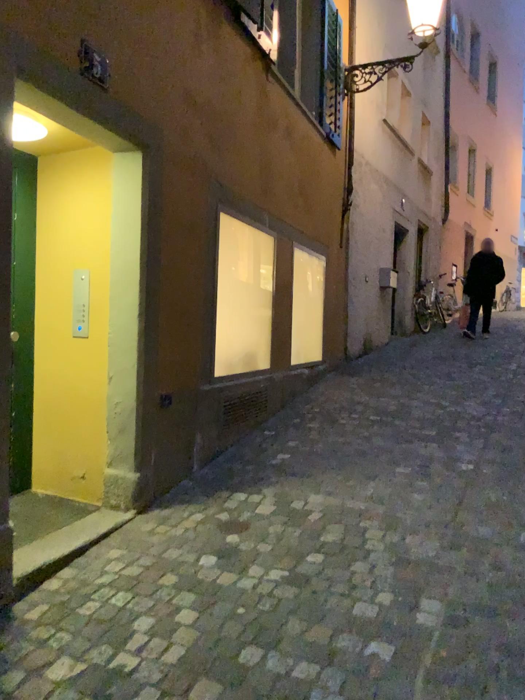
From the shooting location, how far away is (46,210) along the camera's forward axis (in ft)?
11.7

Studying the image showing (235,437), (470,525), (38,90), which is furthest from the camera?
(235,437)

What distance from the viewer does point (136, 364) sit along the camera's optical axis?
315 cm

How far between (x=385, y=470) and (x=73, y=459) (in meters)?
1.89

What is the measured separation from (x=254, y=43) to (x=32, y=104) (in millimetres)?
2677

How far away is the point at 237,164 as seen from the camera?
4234 millimetres

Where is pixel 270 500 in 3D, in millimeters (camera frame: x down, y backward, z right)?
(865, -3174, 51)

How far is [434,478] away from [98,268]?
90.4 inches

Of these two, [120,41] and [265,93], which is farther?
[265,93]

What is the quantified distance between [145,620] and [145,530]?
81 centimetres

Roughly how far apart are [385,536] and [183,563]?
937 mm

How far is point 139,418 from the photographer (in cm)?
317

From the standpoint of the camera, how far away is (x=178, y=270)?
11.3 ft

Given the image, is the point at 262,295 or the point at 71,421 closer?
the point at 71,421

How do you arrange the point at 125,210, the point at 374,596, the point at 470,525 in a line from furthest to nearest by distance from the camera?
the point at 125,210 > the point at 470,525 > the point at 374,596

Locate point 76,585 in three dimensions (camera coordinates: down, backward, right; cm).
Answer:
(99, -236, -75)

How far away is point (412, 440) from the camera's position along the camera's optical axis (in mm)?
4125

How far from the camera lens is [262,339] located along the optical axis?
4.97 metres

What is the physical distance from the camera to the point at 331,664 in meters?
1.82

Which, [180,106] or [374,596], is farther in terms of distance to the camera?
[180,106]

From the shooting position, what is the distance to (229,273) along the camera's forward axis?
13.8 ft

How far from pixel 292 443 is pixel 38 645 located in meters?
2.44

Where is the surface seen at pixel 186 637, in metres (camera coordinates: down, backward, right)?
(1.01, -1.99, -0.26)
